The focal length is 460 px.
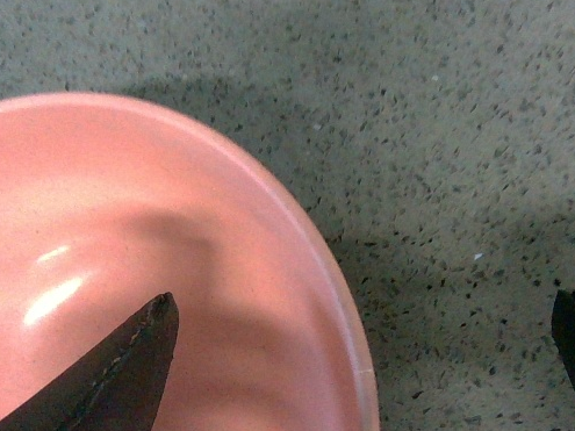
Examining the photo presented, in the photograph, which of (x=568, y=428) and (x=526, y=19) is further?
(x=526, y=19)

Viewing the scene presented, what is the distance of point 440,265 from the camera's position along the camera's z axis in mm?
134

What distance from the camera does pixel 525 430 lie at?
0.119 meters

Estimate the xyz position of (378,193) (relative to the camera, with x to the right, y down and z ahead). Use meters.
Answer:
(0.028, -0.007, 0.142)

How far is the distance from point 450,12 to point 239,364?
133 millimetres

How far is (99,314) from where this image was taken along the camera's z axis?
0.484ft

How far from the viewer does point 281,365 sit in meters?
0.131

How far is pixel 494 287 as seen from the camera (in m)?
0.129

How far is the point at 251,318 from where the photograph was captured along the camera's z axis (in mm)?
137

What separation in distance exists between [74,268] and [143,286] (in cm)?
2.3

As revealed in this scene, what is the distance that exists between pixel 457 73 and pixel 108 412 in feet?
0.440

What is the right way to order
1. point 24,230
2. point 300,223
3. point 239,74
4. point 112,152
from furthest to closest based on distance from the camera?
point 239,74
point 24,230
point 112,152
point 300,223

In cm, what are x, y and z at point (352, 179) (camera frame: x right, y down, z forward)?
(2.1, -1.1, 14.5)

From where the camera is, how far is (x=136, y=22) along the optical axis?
0.178 meters

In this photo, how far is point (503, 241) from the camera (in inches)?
5.16

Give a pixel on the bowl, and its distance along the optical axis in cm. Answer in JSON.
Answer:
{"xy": [105, 252], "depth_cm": 14.6}

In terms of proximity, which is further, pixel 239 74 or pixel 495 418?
pixel 239 74

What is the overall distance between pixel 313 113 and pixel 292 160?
0.018 m
